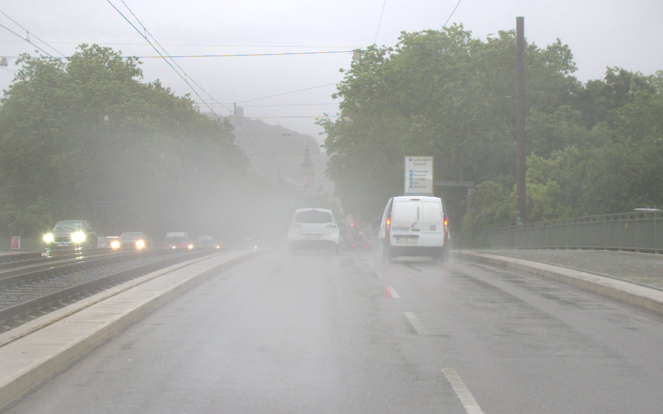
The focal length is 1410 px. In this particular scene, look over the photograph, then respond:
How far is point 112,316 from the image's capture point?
1527 cm

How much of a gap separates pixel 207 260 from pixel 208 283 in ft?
17.7

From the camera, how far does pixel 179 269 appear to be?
26.7m

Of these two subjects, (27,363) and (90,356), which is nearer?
(27,363)

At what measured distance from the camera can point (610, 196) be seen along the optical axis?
75213mm

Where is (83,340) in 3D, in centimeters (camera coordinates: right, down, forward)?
(-227, 122, 1298)

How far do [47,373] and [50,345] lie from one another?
5.59ft

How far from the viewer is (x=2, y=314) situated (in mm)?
17798

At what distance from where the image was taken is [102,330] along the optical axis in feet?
46.7

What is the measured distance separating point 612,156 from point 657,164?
470 centimetres

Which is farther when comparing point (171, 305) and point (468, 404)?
point (171, 305)

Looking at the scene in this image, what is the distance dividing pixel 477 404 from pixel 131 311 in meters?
6.74

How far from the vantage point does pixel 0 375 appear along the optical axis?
10422 mm

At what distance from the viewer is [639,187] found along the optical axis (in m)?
74.2

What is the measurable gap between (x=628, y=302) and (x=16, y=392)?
13140 mm

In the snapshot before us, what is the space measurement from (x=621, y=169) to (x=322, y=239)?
32315 millimetres

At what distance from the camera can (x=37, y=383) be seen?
34.5 feet

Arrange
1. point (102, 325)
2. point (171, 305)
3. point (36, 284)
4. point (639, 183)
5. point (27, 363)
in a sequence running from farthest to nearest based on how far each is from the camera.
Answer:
point (639, 183), point (36, 284), point (171, 305), point (102, 325), point (27, 363)

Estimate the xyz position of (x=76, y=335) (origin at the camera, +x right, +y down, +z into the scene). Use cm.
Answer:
(-244, 122, 1353)

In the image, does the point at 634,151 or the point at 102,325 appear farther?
the point at 634,151

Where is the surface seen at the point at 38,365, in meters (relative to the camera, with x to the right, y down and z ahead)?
(-2.28, 1.23, 11.02)

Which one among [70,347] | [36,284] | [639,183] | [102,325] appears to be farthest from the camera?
[639,183]

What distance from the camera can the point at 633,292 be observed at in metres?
21.0
